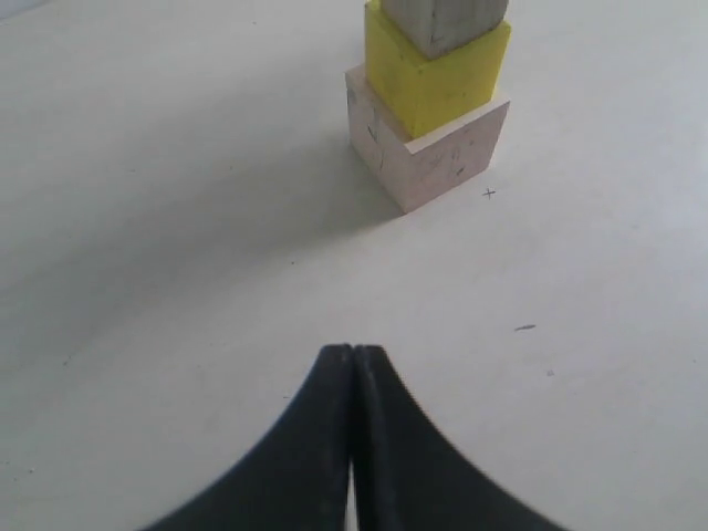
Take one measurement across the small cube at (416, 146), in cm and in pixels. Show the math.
Physical size ≈ 10.8 cm
Endpoints: (350, 131), (489, 163)
Apparent size = sqrt((489 - 350)^2 + (163 - 131)^2) = 143 px
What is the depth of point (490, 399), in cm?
34.5
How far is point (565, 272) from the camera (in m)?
0.382
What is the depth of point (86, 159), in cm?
44.3
